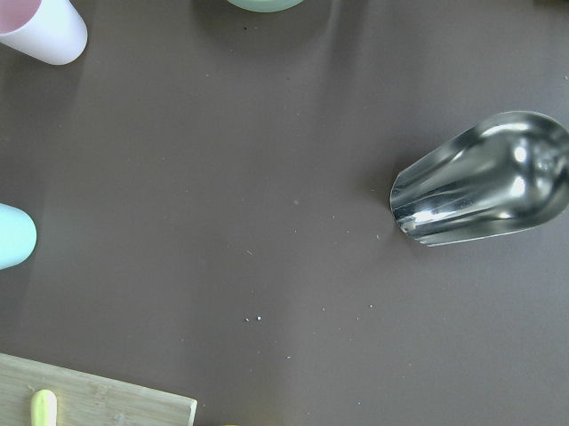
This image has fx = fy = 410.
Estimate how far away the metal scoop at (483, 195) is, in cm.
35.0
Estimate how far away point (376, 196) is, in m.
0.38
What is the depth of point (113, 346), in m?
0.38
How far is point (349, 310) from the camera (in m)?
0.37
